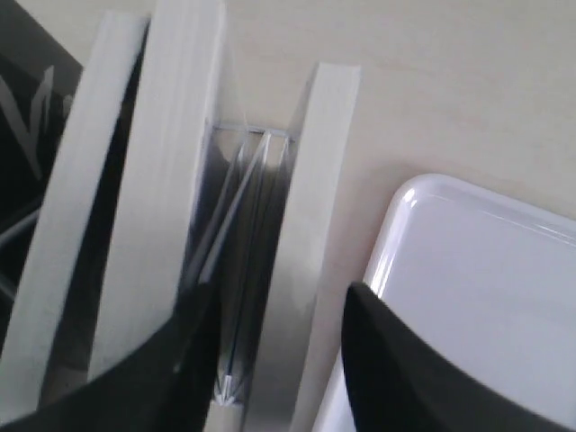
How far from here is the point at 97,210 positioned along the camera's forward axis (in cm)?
11.1

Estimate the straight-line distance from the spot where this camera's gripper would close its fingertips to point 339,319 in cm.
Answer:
19.7

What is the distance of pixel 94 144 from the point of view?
110 mm

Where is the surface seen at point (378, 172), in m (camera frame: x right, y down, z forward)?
(0.066, -0.018, 0.319)

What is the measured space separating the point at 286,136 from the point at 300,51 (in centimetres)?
6.5

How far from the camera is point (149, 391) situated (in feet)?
0.223

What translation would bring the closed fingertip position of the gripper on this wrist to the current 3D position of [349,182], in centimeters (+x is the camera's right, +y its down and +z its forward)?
(4.6, -4.3, 19.8)

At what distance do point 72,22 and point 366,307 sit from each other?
33.0cm

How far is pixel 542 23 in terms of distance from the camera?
33.4 cm

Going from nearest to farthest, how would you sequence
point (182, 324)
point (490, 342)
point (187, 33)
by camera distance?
1. point (182, 324)
2. point (187, 33)
3. point (490, 342)

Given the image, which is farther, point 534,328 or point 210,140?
point 534,328

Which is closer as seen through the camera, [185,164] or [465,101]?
[185,164]

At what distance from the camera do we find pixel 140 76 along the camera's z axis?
4.41 inches

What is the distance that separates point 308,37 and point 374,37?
0.163 feet

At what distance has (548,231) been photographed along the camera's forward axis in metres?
0.309

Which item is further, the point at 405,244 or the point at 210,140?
the point at 405,244

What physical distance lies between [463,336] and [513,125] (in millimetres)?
154

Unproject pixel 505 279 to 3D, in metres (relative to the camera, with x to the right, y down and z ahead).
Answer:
(0.150, 0.057, 0.308)

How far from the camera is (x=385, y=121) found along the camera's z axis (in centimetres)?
32.4

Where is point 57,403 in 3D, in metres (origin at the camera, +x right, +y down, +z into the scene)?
(-0.033, 0.029, 0.064)

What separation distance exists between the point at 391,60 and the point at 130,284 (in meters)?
0.280

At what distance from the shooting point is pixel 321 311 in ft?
1.009

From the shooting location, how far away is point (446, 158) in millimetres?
321

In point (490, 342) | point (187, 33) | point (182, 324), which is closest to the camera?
point (182, 324)

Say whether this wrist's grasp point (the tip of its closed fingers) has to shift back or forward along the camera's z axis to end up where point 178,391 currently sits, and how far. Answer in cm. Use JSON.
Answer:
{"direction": "back", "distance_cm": 4.7}

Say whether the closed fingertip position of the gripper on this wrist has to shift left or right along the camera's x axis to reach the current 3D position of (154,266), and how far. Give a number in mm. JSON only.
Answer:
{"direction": "left", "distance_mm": 31}

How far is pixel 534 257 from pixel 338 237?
0.442 ft
